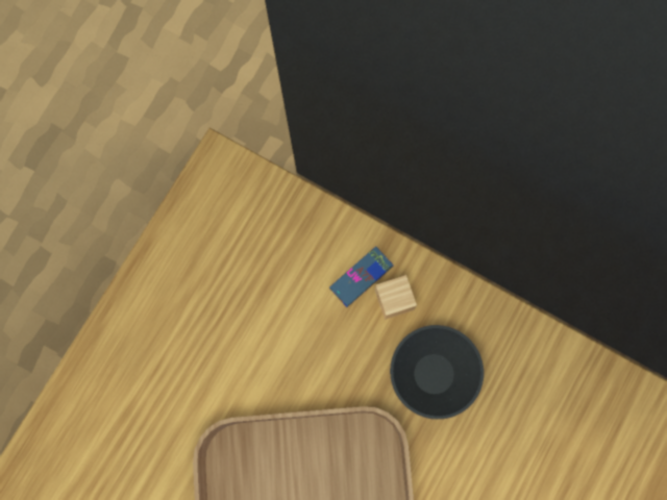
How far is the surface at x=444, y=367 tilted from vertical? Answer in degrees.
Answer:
89
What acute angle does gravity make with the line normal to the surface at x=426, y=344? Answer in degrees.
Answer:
49
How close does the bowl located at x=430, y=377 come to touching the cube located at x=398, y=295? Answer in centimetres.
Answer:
2.4
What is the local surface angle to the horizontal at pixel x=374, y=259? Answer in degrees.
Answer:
0
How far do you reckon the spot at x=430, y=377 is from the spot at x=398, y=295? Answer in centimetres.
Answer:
9.5
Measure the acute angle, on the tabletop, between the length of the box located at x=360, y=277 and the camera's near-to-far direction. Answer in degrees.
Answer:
52
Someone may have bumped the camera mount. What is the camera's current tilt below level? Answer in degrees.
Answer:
78
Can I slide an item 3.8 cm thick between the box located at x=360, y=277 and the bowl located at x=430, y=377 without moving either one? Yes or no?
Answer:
Yes.
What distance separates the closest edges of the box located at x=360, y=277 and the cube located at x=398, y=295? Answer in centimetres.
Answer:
0.6
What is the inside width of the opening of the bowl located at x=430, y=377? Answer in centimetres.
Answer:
9.0
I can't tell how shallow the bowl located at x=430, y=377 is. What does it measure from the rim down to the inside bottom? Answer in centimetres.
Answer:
3.1
